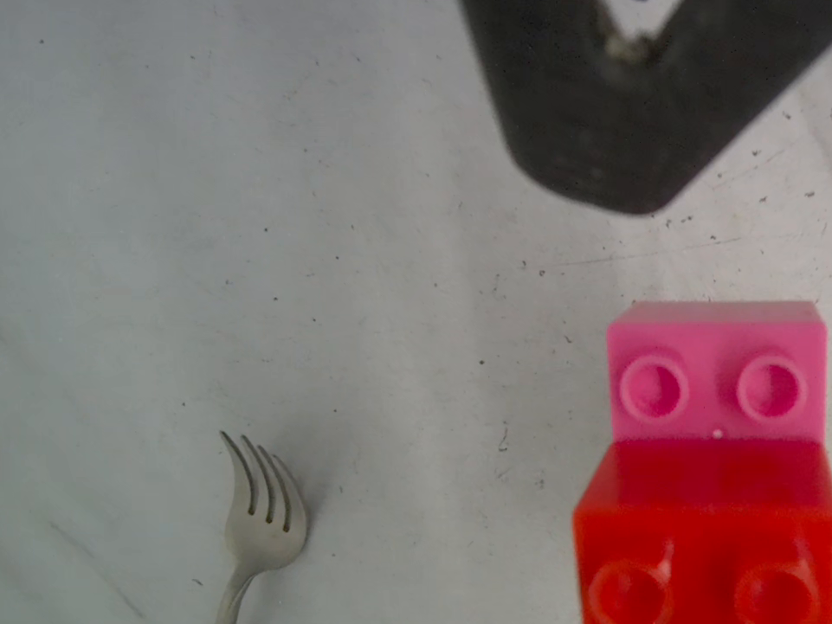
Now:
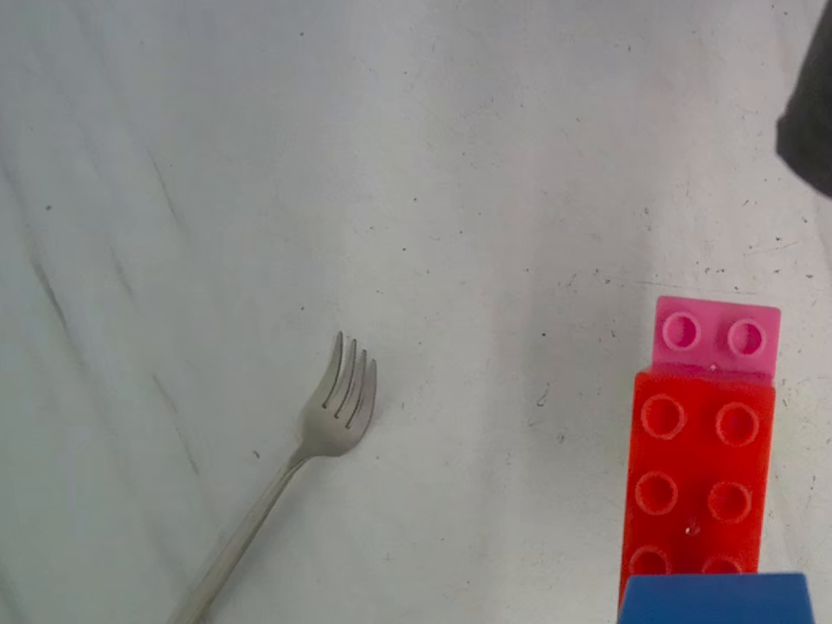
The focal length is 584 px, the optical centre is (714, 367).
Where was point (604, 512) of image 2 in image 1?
hidden
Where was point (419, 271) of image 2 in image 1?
[304, 322]
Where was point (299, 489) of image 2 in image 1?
[259, 609]
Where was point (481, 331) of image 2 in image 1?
[404, 377]
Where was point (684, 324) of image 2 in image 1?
moved
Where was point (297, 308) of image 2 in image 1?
[177, 406]
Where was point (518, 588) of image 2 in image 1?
out of view
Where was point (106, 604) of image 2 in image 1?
out of view
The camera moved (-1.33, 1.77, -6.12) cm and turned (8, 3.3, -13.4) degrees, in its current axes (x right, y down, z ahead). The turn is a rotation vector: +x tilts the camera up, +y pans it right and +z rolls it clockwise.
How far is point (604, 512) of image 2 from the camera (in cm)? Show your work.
Same point in image 1: hidden, so can't triangulate
Depth by eye ~ 24.2 cm
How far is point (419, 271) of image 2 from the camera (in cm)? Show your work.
Same point in image 1: (304, 322)
Lens distortion: small
With the camera's turn undone = (304, 322) rotated by (-8, -3.3, 13.4) degrees = (271, 302)
Shift in x = 271 - 419 = -148 px
Pixels from centre = 271 - 714 = -443 px
Depth = (focal length * move right - pixels from centre * move ahead) / shift = (584 * (-1.33) - (-443) * (-6.12)) / (-148) = (-776.72 - 2711.16) / (-148) = -3487.88 / (-148) = 23.6 cm
